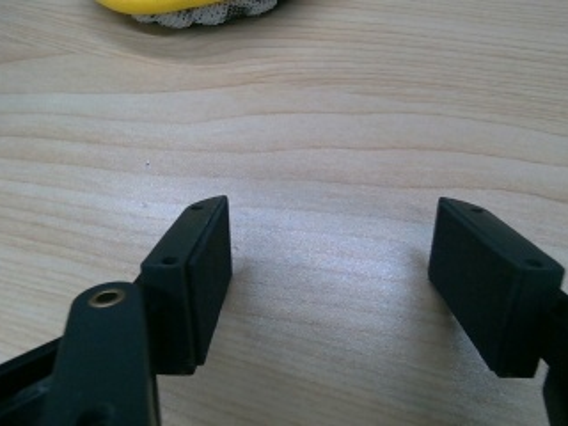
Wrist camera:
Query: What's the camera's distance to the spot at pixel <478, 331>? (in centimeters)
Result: 7.3
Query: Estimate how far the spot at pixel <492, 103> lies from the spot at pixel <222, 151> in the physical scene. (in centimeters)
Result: 9.7
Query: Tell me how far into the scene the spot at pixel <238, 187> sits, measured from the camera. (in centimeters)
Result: 12.3
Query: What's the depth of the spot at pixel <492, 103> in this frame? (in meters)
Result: 0.134
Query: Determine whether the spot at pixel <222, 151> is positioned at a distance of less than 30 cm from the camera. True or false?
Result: True
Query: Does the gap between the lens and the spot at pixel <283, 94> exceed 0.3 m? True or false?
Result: False
